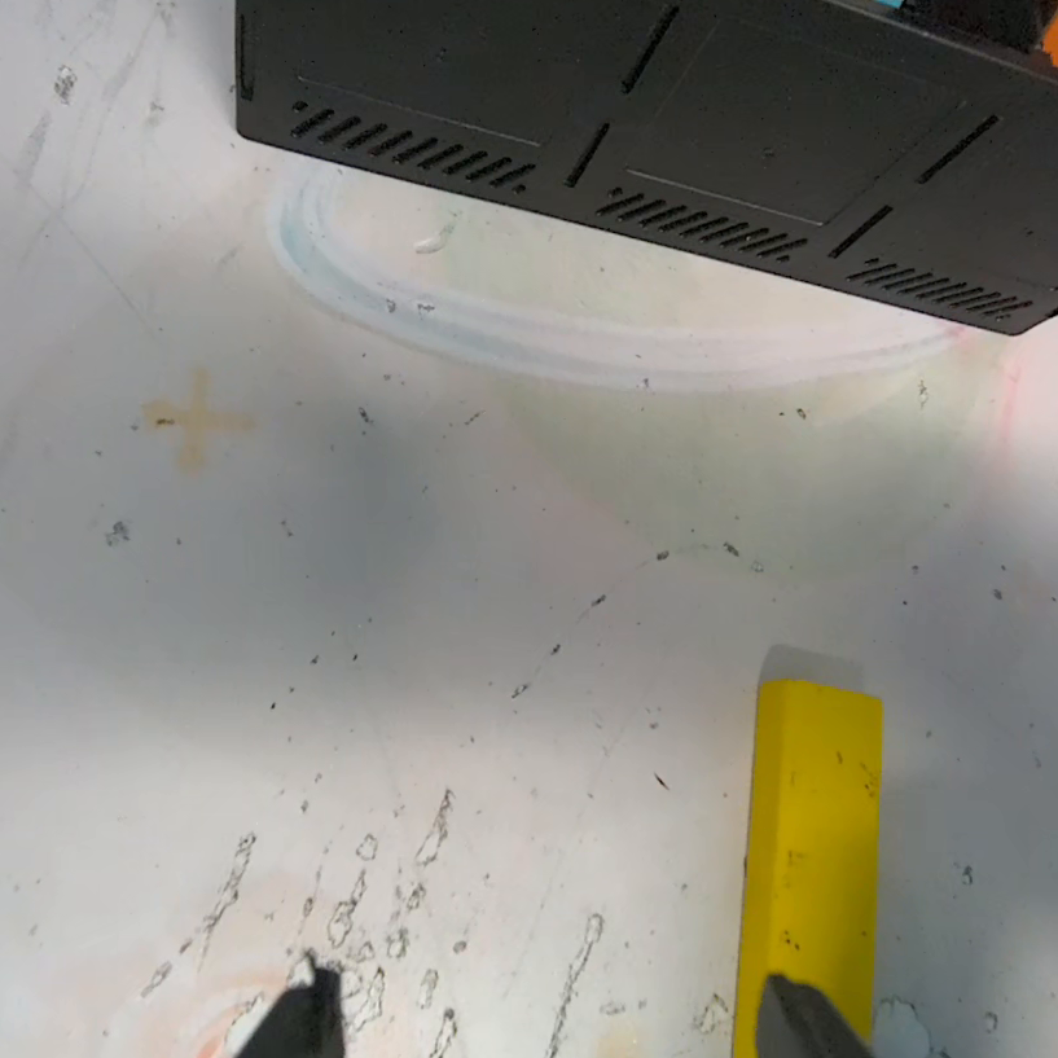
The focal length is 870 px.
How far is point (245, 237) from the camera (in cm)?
21.7
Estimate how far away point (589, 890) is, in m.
0.210
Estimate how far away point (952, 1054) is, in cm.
23.1
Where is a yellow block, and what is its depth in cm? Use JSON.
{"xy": [820, 731], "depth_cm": 22.2}
